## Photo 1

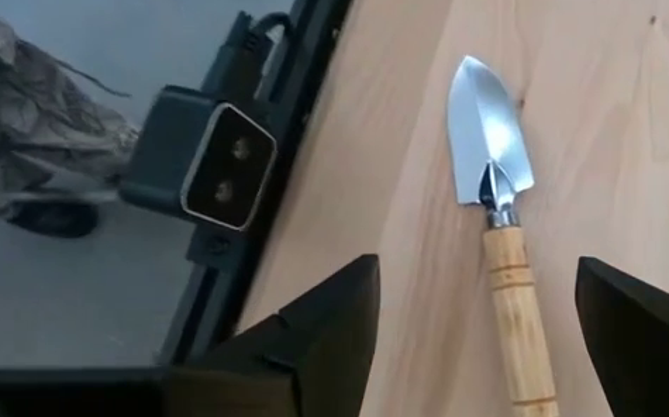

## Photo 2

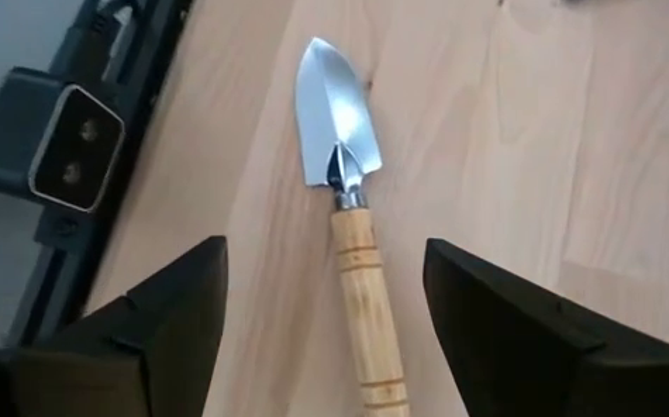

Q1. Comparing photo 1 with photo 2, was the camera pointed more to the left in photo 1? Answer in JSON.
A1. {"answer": "yes"}

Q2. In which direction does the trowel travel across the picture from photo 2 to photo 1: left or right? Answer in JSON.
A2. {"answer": "right"}

